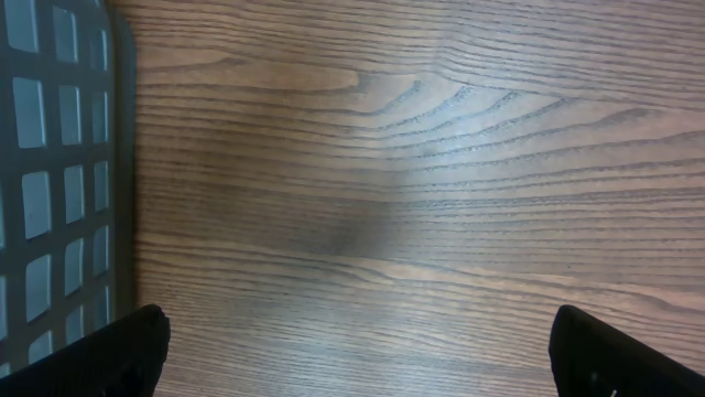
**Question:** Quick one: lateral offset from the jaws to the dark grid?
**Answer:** left 0.123 m

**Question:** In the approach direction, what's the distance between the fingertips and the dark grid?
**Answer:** 0.076 m

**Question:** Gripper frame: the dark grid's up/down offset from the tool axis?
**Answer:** up 0.058 m

